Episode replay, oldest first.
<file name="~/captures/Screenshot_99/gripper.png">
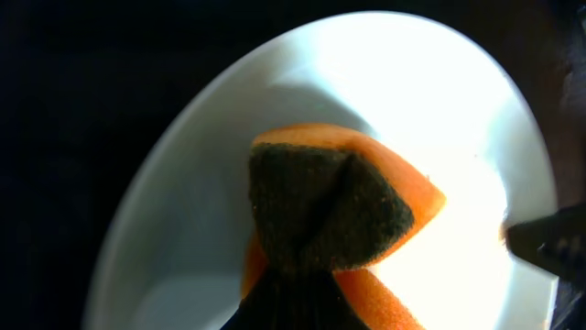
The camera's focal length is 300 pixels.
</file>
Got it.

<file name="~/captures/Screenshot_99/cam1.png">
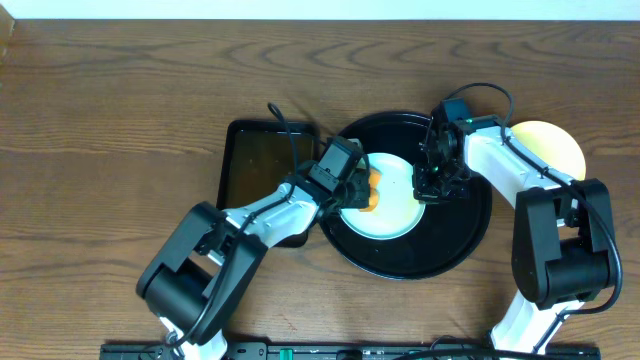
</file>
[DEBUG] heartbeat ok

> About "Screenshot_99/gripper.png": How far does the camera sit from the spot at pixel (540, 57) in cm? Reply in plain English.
Relative to the camera, the spot at pixel (540, 57) sits at a depth of 16.8 cm.
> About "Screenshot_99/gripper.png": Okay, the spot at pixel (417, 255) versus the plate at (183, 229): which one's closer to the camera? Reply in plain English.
Between the spot at pixel (417, 255) and the plate at (183, 229), the one that comes first in depth is the plate at (183, 229).
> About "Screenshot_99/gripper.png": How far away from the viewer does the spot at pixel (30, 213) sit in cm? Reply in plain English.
The spot at pixel (30, 213) lies at roughly 7.2 cm from the camera.
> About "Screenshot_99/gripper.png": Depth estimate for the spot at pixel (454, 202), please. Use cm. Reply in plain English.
The image puts the spot at pixel (454, 202) at a depth of 13.5 cm.
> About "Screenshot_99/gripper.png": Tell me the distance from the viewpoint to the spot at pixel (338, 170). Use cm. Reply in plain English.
The z-distance from the camera to the spot at pixel (338, 170) is 8.8 cm.
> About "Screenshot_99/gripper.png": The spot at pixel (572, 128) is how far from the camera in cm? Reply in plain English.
The distance from the camera to the spot at pixel (572, 128) is 18.7 cm.
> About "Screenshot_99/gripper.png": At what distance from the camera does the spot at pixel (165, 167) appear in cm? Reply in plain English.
Relative to the camera, the spot at pixel (165, 167) sits at a depth of 8.5 cm.
